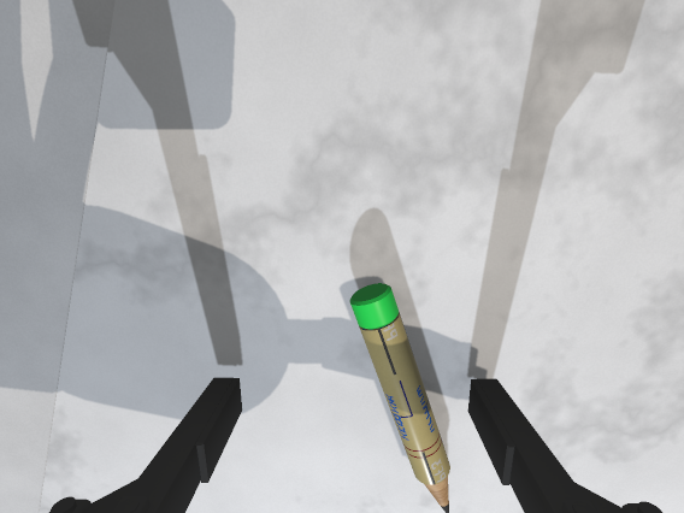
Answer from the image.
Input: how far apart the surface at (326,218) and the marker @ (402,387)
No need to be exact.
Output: 7 cm.
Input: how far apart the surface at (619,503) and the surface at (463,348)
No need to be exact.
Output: 11 cm.
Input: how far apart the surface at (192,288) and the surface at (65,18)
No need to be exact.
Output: 9 cm.
